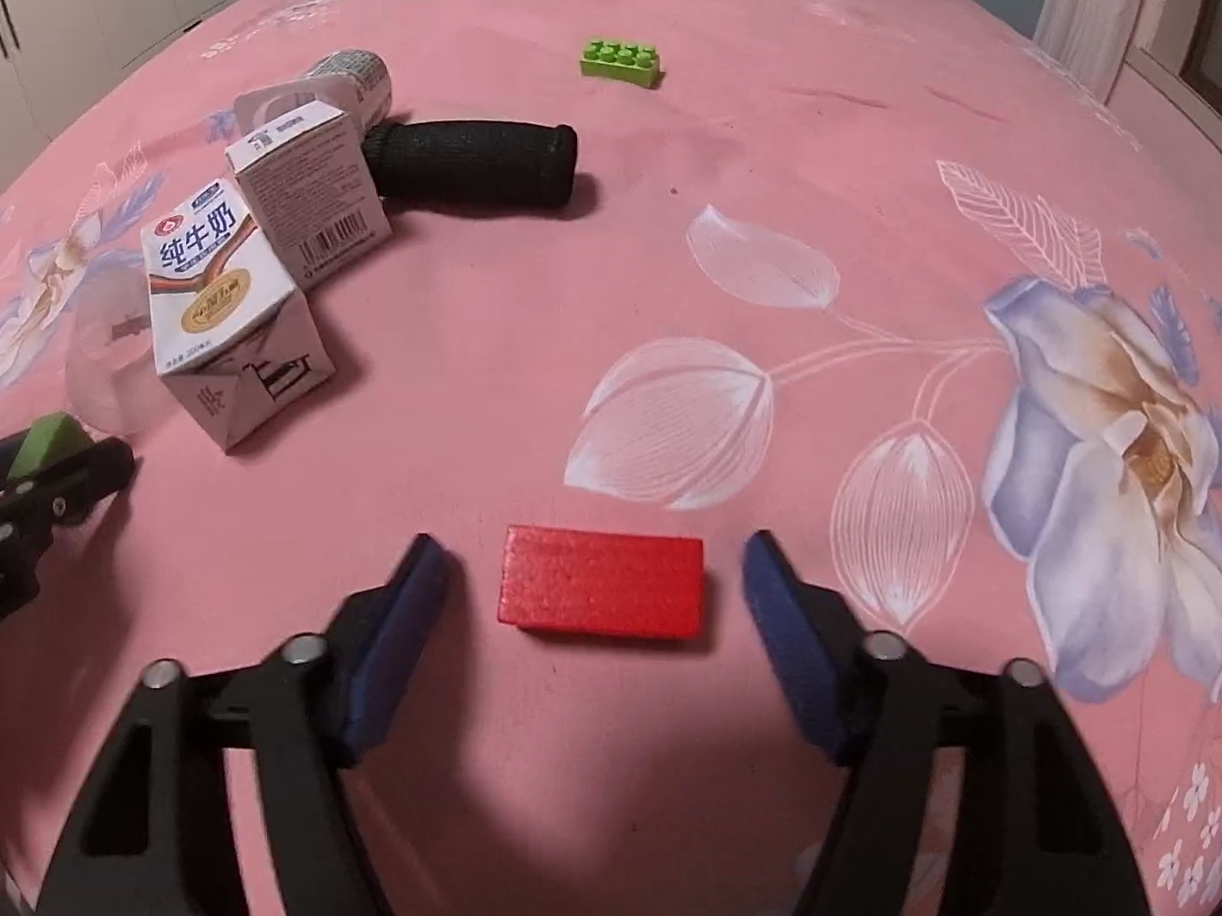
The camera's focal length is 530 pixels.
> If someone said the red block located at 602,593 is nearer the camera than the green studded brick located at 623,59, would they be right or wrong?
Right.
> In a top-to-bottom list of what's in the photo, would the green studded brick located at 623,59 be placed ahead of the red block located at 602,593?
Yes.
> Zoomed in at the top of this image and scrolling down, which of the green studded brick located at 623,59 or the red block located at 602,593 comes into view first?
The green studded brick.
